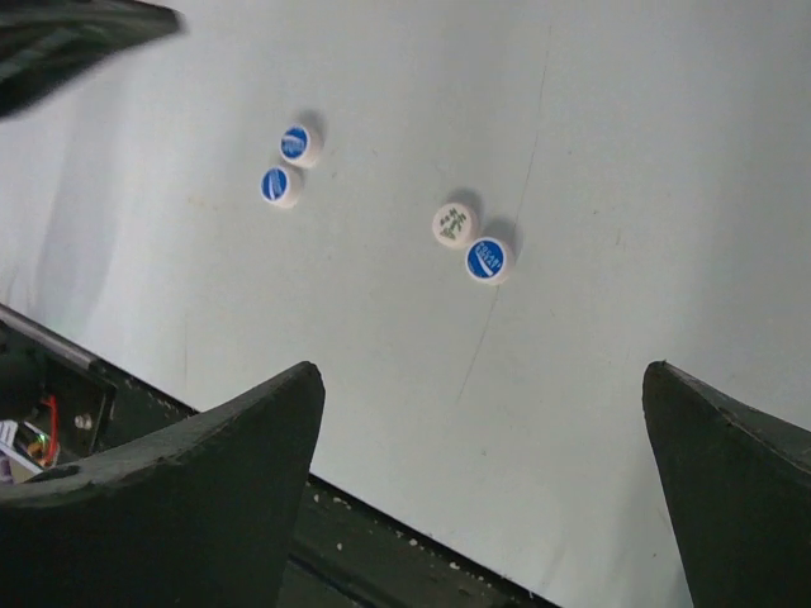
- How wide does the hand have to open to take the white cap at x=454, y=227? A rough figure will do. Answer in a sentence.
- I'd say 3 centimeters.
